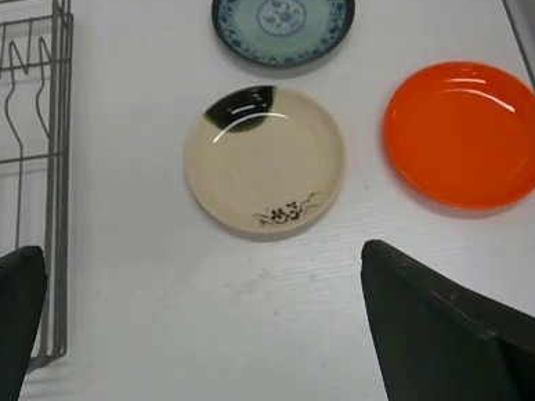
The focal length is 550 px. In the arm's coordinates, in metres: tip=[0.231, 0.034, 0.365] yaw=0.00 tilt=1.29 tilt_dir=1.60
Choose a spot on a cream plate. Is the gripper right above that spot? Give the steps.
Cream plate: at (266, 159)
Going straight down, the gripper lands at: (266, 368)
Gap right in the picture ≈ 0.008 m
Gap up in the picture ≈ 0.193 m
Picture right, in the arm's axes = (cos(yaw), sin(yaw)) = (cos(0.00), sin(0.00)) = (1.000, 0.000)
Picture up, in the arm's axes = (-sin(yaw), cos(yaw)) = (0.000, 1.000)
Move = gap right × picture right + gap up × picture up = 0.008 × (1.000, 0.000) + 0.193 × (0.000, 1.000) = (0.008, 0.193) m
Goal = tip + move = (0.231, 0.034) + (0.008, 0.193) = (0.239, 0.227) m
Distance to move = √(0.008² + 0.193²) = 0.193 m
Lined up (within 0.02 m)? 0.193 ≥ 0.02, so no
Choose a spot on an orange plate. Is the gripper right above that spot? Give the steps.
Orange plate: at (469, 132)
Going straight down, the gripper lands at: (266, 368)
Gap right in the picture ≈ 0.201 m
Gap up in the picture ≈ 0.206 m
Picture right, in the arm's axes = (cos(yaw), sin(yaw)) = (cos(0.00), sin(0.00)) = (1.000, 0.000)
Picture up, in the arm's axes = (-sin(yaw), cos(yaw)) = (0.000, 1.000)
Move = gap right × picture right + gap up × picture up = 0.201 × (1.000, 0.000) + 0.206 × (0.000, 1.000) = (0.201, 0.206) m
Goal = tip + move = (0.231, 0.034) + (0.201, 0.206) = (0.432, 0.240) m
Distance to move = √(0.201² + 0.206²) = 0.288 m
Lined up (within 0.02 m)? 0.288 ≥ 0.02, so no
